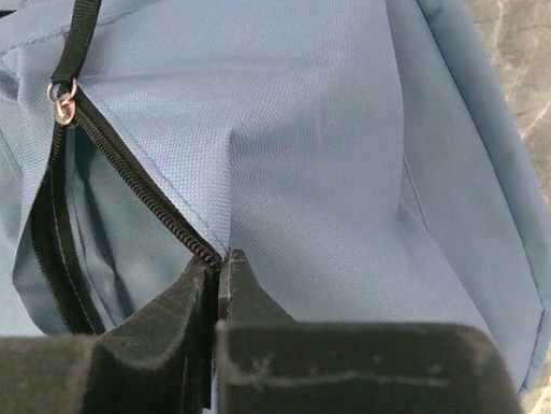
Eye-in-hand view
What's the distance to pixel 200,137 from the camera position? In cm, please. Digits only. 14.6
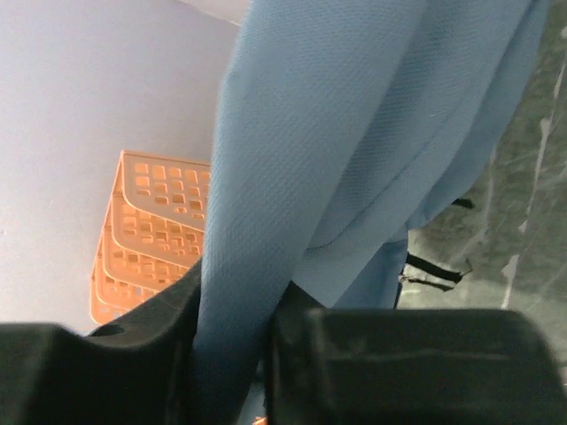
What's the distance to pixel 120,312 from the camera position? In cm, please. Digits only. 62.1
